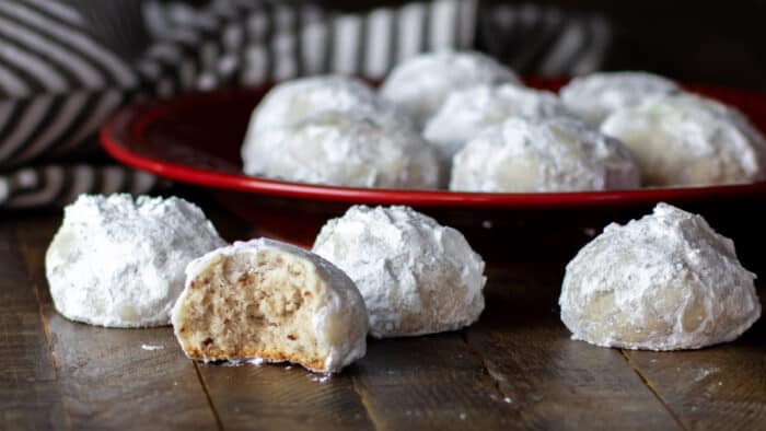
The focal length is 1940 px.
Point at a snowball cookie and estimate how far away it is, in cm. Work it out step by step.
Pixel: (658, 287)
Edge pixels: (561, 291), (752, 282)
Apparent span = √((752 - 561)² + (291 - 282)²) = 191 px
Physical span ≈ 3.8 cm
Depth = focal length × physical span / apparent span = 1940 × 3.8 / 191 = 38.6 cm
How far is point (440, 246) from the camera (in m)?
0.397
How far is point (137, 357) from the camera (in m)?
0.384
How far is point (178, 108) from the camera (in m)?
0.522
